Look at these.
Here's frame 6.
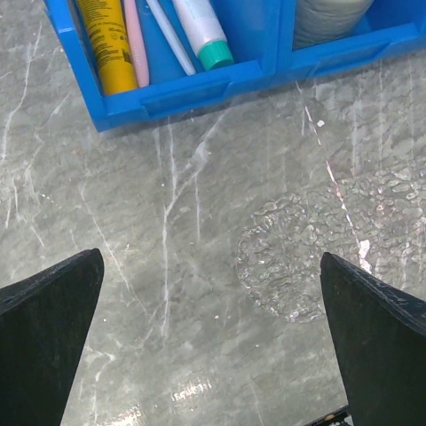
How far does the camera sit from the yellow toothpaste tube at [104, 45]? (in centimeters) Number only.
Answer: 31.9
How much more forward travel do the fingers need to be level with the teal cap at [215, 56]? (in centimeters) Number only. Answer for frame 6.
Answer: 23.2
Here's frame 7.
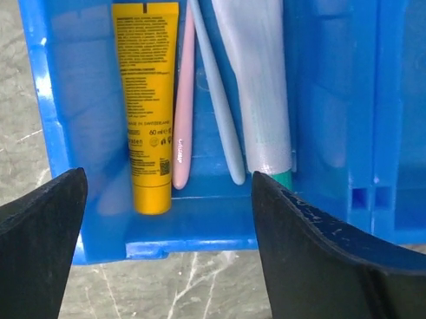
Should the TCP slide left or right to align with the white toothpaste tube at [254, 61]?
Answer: right
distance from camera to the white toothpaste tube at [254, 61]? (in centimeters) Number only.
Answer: 24.4
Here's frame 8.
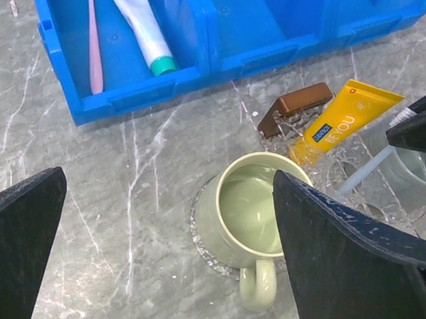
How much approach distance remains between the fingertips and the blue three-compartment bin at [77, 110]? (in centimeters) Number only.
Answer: 17.0
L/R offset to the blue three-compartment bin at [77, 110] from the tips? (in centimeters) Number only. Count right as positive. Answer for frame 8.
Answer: -10.0
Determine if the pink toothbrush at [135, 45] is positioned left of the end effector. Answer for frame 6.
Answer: yep
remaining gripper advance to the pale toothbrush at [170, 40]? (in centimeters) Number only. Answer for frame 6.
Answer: 25.9
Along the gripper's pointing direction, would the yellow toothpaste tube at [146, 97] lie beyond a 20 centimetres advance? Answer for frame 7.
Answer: nope
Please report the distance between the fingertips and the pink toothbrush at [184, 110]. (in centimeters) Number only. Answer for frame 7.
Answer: 12.7
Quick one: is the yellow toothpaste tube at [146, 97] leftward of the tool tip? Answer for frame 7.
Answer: yep
